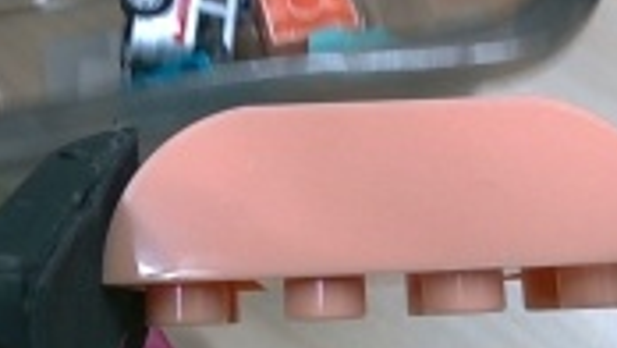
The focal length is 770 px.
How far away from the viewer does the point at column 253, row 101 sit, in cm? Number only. 13.6
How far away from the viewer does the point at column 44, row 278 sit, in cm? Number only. 6.6
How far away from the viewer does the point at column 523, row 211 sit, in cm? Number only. 7.3
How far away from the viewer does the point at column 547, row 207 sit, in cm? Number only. 7.3
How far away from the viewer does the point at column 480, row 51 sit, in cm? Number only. 14.2
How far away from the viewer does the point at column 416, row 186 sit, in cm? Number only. 7.3
